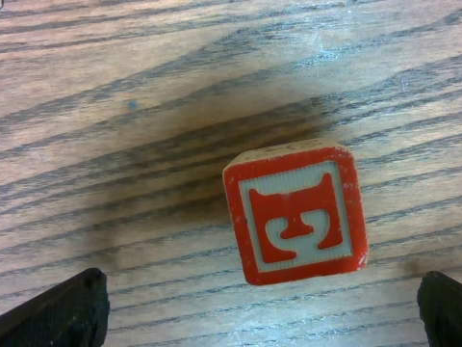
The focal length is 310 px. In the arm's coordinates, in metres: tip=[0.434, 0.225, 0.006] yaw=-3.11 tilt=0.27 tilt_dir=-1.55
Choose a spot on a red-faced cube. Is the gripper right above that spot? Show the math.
Red-faced cube: at (295, 224)
Where the gripper would land: (270, 269)
Offset right in the picture ~ 0.006 m
Offset up in the picture ~ 0.027 m
Picture right, in the arm's axes = (cos(yaw), sin(yaw)) = (cos(-3.11), sin(-3.11)) = (-1.000, -0.032)
Picture up, in the arm's axes = (-sin(yaw), cos(yaw)) = (0.032, -1.000)
Move = offset right * picture right + offset up * picture up = 0.006 * (-1.000, -0.032) + 0.027 * (0.032, -1.000) = (-0.005, -0.027) m
Target = tip + move = (0.434, 0.225) + (-0.005, -0.027) = (0.429, 0.198) m
Distance to move = sqrt((-0.005)**2 + (-0.027)**2) = 0.027 m
Lined up (within 0.02 m)? 0.027 >= 0.02, so no
